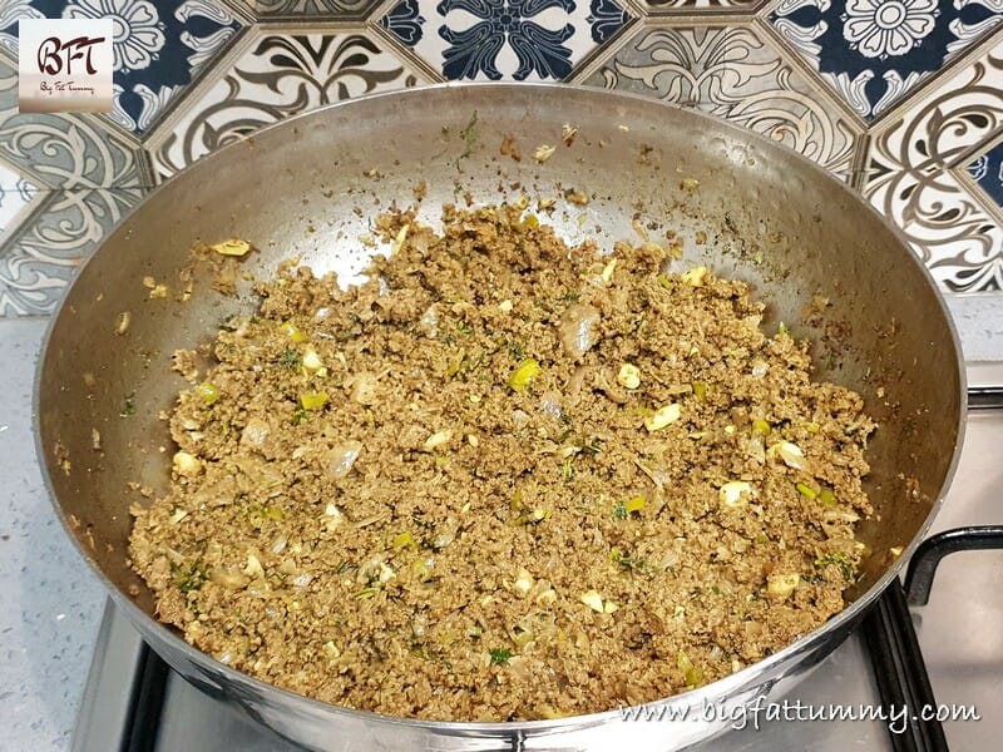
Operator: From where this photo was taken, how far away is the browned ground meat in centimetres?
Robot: Approximately 51.3 cm.
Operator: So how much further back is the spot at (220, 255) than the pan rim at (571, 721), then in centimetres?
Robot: 15.7 cm farther.
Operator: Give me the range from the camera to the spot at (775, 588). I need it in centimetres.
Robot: 47.7 cm.
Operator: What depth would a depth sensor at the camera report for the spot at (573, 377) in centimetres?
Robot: 54.9 cm.
